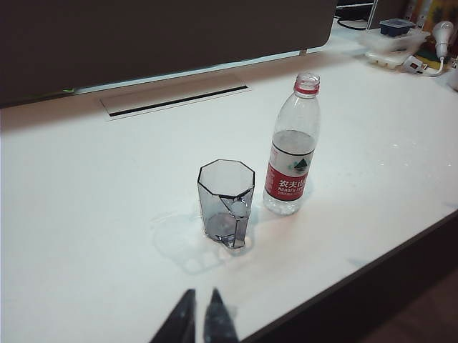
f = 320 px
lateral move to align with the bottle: right by 89 mm
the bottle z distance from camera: 441 mm
